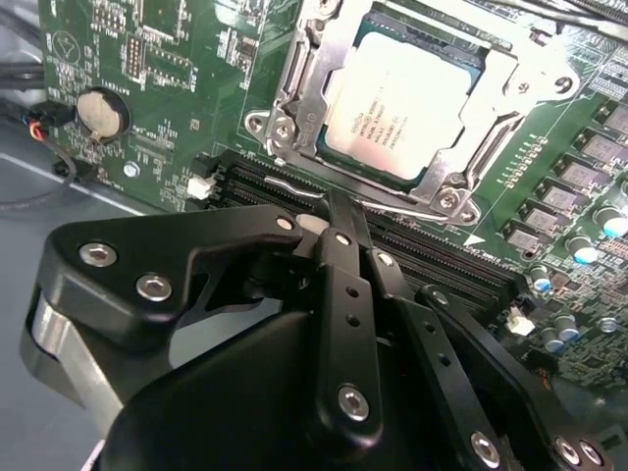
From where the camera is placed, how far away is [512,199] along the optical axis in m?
0.154

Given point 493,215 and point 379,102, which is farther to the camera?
point 493,215

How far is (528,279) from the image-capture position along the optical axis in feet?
0.558

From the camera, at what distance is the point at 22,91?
0.191 meters

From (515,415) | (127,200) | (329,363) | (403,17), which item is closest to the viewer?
(329,363)

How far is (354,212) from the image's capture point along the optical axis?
0.497 feet

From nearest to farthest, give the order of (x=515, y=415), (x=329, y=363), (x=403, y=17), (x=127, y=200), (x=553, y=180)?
(x=329, y=363) → (x=515, y=415) → (x=403, y=17) → (x=553, y=180) → (x=127, y=200)

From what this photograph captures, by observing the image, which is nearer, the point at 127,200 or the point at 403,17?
the point at 403,17

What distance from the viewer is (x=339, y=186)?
0.168m

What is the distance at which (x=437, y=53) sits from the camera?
12.6 centimetres

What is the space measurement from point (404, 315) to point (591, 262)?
10.4 centimetres

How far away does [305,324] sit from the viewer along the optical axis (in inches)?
3.41

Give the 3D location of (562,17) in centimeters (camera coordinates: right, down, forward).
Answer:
(7.6, -6.6, 11.7)

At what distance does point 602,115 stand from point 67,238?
0.518ft

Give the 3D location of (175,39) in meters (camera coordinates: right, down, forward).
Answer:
(-0.053, -0.075, 0.149)

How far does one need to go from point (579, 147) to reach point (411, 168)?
5.7 cm

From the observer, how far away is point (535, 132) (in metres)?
0.138

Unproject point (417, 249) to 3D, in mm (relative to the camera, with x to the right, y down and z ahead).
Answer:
(47, 7, 174)

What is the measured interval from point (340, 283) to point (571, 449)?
0.058m

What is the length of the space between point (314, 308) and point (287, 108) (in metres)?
0.088

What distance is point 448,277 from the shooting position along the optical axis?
0.178 meters

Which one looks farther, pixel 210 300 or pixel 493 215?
pixel 493 215

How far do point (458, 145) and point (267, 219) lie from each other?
78 millimetres
